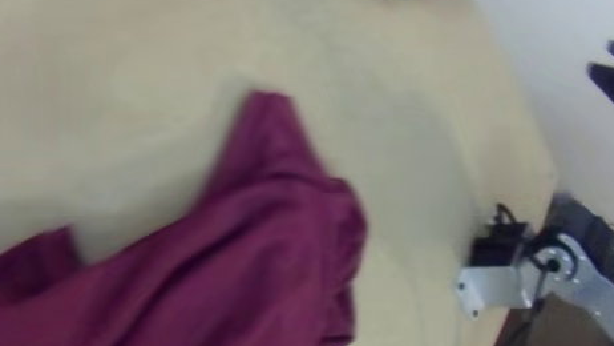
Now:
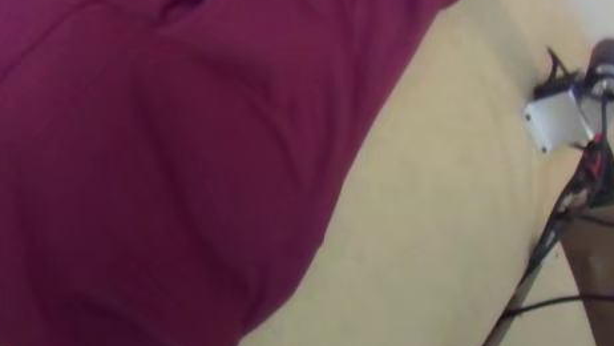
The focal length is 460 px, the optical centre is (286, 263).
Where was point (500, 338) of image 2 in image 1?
out of view
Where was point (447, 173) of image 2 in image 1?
out of view
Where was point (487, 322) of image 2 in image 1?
out of view
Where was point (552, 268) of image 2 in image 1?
out of view
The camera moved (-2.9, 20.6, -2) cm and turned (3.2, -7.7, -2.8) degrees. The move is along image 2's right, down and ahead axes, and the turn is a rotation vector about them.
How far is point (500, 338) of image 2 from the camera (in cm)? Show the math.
Same point in image 1: out of view, so can't triangulate
Estimated depth ~ 38.0 cm
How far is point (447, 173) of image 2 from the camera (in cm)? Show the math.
Same point in image 1: out of view, so can't triangulate
Estimated depth ~ 35.3 cm
